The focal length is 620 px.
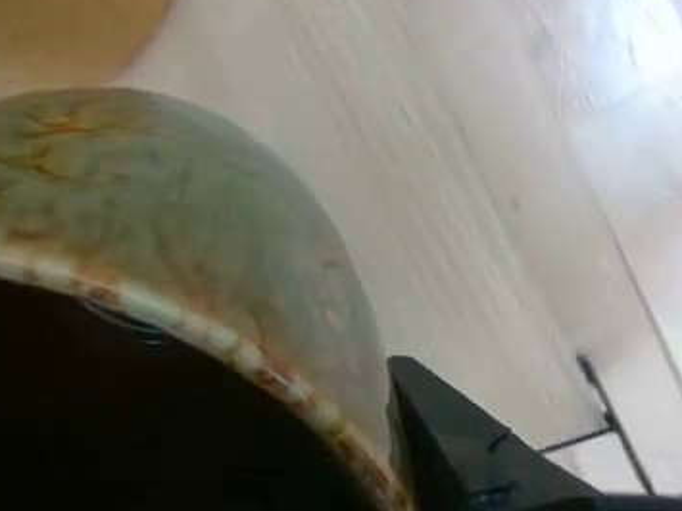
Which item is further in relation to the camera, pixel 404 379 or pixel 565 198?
pixel 565 198

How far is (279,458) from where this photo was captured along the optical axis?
0.069m

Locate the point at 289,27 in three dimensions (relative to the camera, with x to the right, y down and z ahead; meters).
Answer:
(-0.020, -0.086, 0.238)

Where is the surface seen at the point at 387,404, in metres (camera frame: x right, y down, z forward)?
(0.006, 0.020, 0.082)

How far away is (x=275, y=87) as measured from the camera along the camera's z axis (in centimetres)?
24.3

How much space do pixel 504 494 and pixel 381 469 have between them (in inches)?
0.51

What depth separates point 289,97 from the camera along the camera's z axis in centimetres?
24.3

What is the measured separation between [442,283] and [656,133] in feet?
0.286

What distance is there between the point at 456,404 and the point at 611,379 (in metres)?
0.170

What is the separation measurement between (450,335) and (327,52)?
0.117 metres

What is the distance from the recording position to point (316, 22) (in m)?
0.236

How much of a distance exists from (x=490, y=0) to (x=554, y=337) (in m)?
0.122

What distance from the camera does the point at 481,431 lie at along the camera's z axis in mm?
77

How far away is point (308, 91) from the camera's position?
0.241m

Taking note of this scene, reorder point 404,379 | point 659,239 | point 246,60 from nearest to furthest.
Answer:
1. point 404,379
2. point 659,239
3. point 246,60

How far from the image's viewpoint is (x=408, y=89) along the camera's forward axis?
23.3cm

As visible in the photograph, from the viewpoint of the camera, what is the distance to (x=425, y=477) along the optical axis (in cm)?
7.6

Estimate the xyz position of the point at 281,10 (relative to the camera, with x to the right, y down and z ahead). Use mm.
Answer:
(-23, -93, 238)

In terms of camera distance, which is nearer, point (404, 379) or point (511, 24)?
point (404, 379)

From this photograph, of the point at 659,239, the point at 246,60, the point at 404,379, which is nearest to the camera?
the point at 404,379

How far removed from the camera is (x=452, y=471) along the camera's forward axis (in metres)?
0.068
